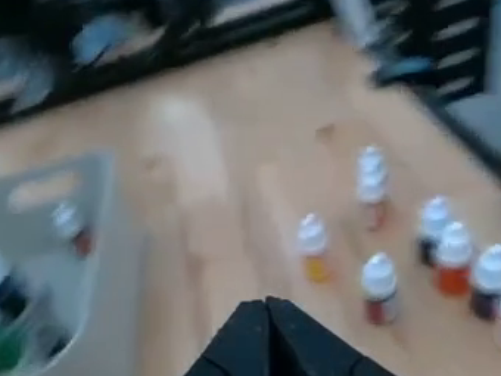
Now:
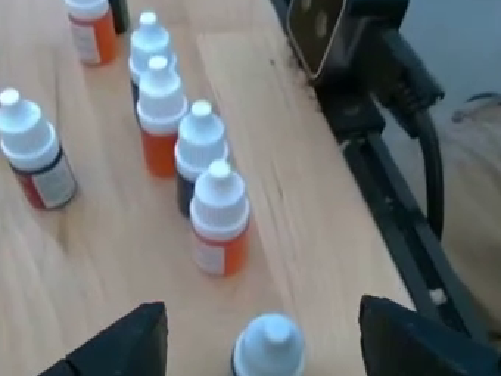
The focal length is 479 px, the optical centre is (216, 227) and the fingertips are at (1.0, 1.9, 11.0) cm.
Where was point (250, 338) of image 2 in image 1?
out of view
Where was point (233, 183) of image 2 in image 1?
out of view
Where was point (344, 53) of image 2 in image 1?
out of view
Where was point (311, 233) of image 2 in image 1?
out of view
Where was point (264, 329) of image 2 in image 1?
out of view
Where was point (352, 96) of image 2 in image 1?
out of view
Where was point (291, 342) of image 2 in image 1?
out of view
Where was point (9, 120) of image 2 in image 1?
[375, 271]
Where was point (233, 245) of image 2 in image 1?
out of view
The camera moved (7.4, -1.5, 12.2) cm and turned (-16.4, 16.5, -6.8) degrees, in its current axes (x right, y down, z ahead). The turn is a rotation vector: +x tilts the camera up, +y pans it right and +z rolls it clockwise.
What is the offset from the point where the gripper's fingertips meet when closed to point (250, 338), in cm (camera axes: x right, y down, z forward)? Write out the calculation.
Same point in image 1: out of view, so can't triangulate
Estimated depth: about 11.4 cm
Right of the camera = (x - centre x) * depth / focal length = (250 - 216) * 11.4 / 479 = 0.8 cm
Down from the camera = (y - centre y) * depth / focal length = (338 - 227) * 11.4 / 479 = 2.6 cm
Offset = (right, down, depth) - fingertips = (0.8, 2.6, 11.4) - (1.0, 1.9, 11.0) = (-0.2, 0.7, 0.4) cm
Between the fingers? yes
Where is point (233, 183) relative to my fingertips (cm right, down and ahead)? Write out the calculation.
Same point in image 1: out of view, so can't triangulate
Estimated depth: about 13.2 cm
Right of the camera = (x - centre x) * depth / focal length = (233 - 216) * 13.2 / 479 = 0.5 cm
Down from the camera = (y - centre y) * depth / focal length = (183 - 227) * 13.2 / 479 = -1.2 cm
Offset = (right, down, depth) - fingertips = (0.5, -1.2, 13.2) - (1.0, 1.9, 11.0) = (-0.5, -3.1, 2.2) cm
Between the fingers? no
